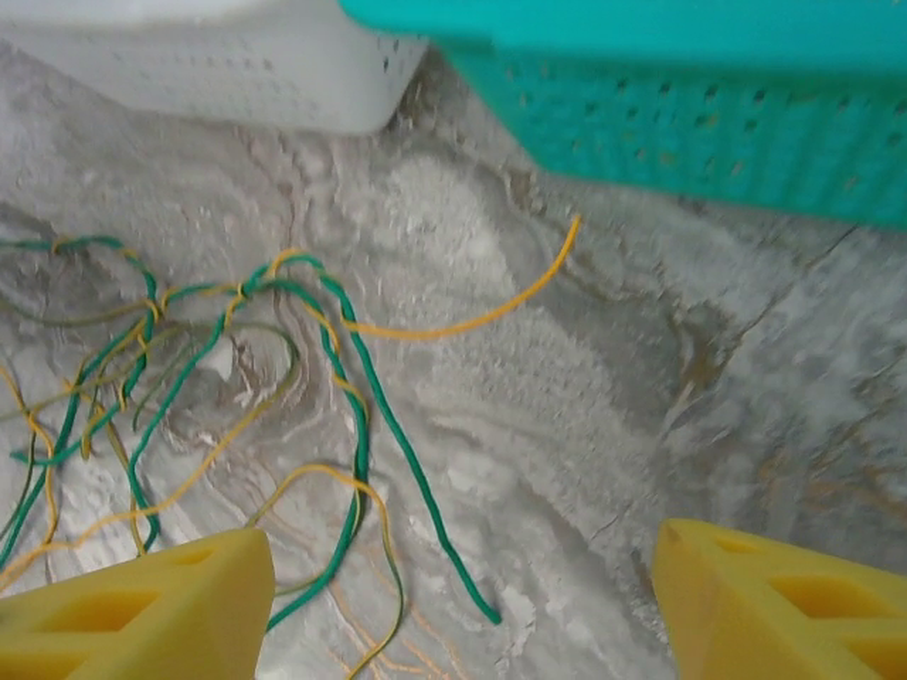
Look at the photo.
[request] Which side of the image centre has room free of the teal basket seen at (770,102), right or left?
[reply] left
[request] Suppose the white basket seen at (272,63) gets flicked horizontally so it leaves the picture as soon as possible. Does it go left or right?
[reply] left
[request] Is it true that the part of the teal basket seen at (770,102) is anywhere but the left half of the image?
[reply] yes
